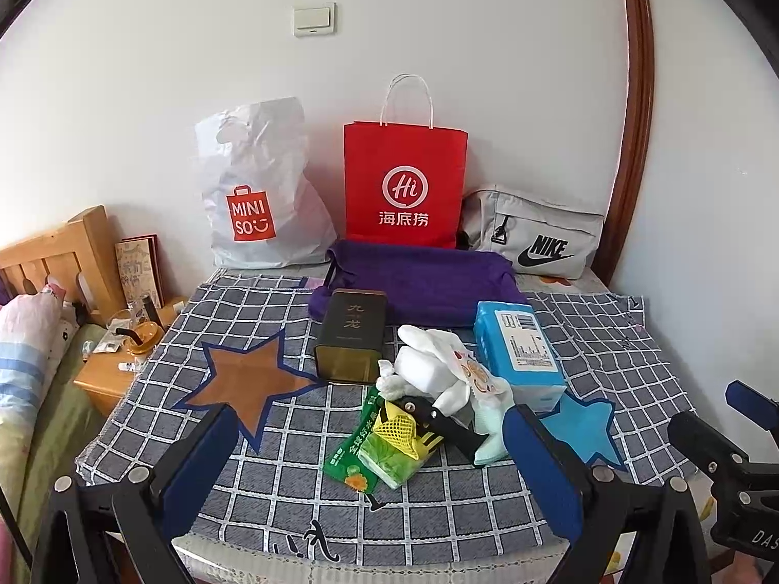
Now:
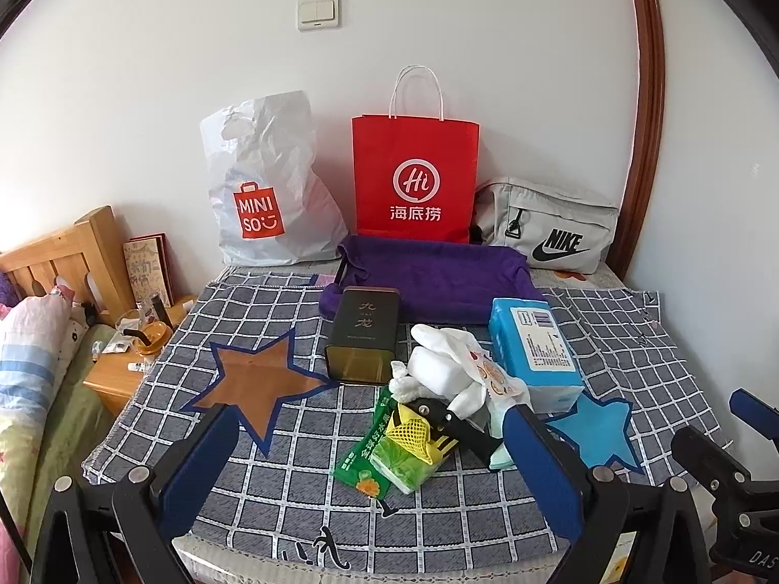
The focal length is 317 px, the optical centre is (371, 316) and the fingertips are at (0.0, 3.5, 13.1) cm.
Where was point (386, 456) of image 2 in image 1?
[374, 452]
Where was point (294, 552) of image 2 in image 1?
[284, 545]
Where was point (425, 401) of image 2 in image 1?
[411, 398]
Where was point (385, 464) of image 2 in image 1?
[372, 459]
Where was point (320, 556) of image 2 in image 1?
[310, 549]
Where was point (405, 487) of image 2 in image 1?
[392, 482]
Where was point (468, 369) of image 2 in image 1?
[453, 368]
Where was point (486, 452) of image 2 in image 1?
[470, 448]
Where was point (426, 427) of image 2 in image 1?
[412, 424]
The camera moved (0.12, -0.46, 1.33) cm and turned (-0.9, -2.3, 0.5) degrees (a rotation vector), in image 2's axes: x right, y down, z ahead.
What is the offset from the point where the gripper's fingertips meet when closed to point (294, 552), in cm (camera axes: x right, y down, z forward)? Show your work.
Match in image 1: (284, 545)
Lens distortion: too large to triangulate
Depth by eye ≈ 21.7 cm
Right of the camera ≈ -6.9 cm
Down from the camera ≈ 20.8 cm
From the fingertips = (right, down, depth) - fingertips = (-6.9, 20.8, 21.7) - (0.0, 3.5, 13.1) = (-6.9, 17.3, 8.6) cm
Between the fingers? no
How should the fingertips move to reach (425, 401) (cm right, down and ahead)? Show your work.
Match in image 1: (411, 398)
Lens distortion: small
With the camera's turn undone = (411, 398) rotated by (0.9, 2.3, -0.5) degrees = (425, 393)
Disparity in y = 393 - 401 = -8 px, too small to triangulate
Depth by eye ≈ 29.5 cm
Right of the camera ≈ 5.2 cm
Down from the camera ≈ 8.1 cm
From the fingertips = (right, down, depth) - fingertips = (5.2, 8.1, 29.5) - (0.0, 3.5, 13.1) = (5.2, 4.6, 16.4) cm
Between the fingers? no
